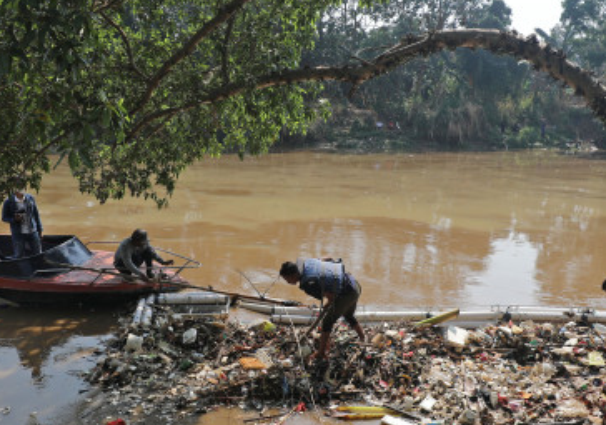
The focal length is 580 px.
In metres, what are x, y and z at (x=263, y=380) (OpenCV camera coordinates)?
(-0.44, 1.88, 6.50)

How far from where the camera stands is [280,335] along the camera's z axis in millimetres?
7642

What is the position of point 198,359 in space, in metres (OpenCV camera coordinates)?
(-1.32, 1.86, 7.39)

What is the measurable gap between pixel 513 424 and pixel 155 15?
631cm

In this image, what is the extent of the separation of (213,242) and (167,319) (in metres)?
6.52

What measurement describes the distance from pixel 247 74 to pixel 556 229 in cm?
1341

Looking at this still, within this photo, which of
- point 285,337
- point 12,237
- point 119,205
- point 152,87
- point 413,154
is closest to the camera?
point 152,87

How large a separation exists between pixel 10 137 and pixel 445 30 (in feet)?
14.4

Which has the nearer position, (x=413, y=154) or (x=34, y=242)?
(x=34, y=242)

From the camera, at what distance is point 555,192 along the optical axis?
24.9m

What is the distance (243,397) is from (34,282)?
474cm

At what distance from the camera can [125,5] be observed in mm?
5385

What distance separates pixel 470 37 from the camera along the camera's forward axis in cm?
566

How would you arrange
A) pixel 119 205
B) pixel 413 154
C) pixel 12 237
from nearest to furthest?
pixel 12 237, pixel 119 205, pixel 413 154

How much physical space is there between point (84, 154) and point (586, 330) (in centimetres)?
693

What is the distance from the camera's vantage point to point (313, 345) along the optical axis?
714 cm

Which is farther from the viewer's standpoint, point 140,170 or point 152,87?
point 140,170

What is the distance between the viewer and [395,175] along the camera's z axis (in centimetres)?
2959

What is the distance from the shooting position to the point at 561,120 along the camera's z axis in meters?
49.6

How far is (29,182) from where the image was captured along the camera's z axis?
600 centimetres

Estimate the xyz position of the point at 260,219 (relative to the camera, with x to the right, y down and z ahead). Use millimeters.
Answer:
(-1289, 207, 17672)

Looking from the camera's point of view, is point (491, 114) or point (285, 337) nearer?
point (285, 337)

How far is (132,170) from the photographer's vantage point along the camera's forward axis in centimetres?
760
